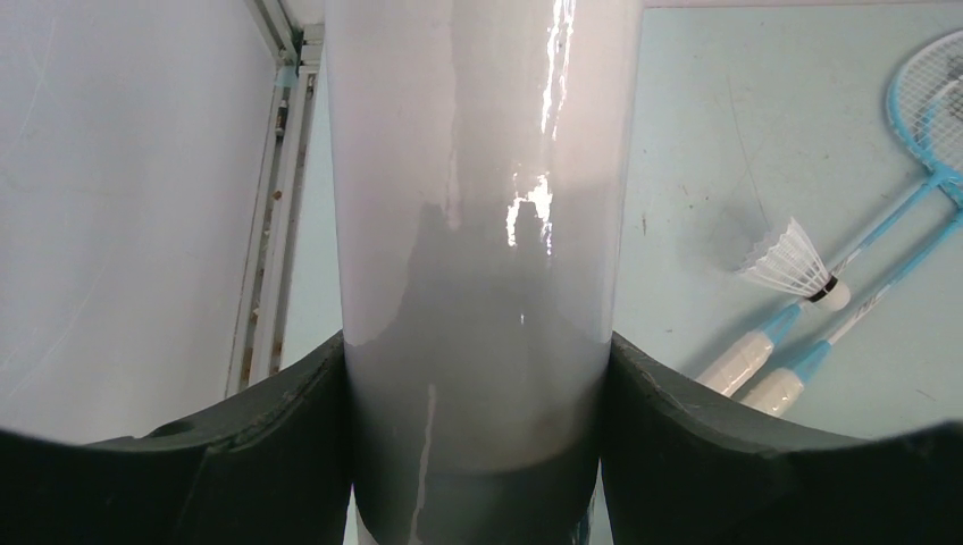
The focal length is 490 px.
Input: Hey, could you tell me where the white shuttlecock sits relative to the gripper camera? Give me x, y, z in cm, with the axes defined as x right, y up, z backward.
Output: [23.7, 0.5, -38.3]
Input: Output the position of the tube relative to the camera: x, y, z in cm, axes x right, y up, z backward.
Output: [0.0, 3.0, -7.7]
